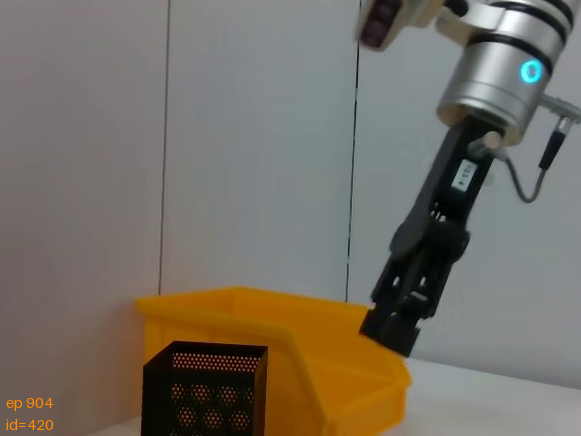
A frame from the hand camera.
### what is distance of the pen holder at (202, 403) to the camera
391 millimetres

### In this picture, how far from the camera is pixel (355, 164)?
954 millimetres

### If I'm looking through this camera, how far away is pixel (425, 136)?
901 millimetres

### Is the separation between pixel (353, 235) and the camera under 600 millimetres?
No

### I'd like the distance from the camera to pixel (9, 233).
487 millimetres

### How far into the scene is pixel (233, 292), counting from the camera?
678 millimetres

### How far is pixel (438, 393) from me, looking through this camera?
735 millimetres

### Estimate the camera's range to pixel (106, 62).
558 millimetres

